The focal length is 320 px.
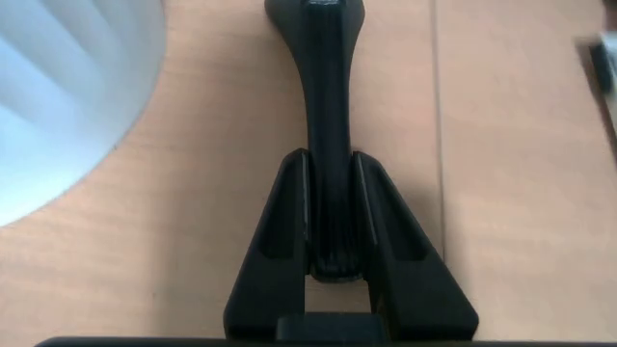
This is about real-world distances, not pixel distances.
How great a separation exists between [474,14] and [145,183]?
0.169 meters

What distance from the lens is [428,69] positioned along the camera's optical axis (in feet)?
0.464

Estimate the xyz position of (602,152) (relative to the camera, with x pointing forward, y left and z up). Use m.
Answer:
(0.130, -0.123, 0.008)

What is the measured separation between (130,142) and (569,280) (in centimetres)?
16.8

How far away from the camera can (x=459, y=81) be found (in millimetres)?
140

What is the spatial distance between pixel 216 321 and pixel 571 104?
0.559 ft

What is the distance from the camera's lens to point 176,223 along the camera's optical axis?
0.363 feet

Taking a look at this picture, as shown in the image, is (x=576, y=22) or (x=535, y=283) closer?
(x=535, y=283)

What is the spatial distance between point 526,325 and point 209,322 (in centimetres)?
10.6

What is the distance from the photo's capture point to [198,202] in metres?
0.113

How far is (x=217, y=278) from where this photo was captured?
10.5cm

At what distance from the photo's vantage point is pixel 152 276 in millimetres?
105

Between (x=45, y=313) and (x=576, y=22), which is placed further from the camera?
(x=576, y=22)

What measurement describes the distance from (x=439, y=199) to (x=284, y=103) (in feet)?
0.233

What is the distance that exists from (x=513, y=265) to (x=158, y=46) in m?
0.161

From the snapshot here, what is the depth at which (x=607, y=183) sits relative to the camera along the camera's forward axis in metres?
0.126

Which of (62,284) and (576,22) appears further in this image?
(576,22)

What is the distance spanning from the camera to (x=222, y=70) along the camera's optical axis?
0.130 meters

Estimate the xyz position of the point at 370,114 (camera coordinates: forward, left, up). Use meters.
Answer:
(0.131, -0.026, 0.024)

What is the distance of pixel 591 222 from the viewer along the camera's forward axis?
0.392ft

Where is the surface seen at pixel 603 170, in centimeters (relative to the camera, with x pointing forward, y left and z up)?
(12.8, -12.1, 0.1)
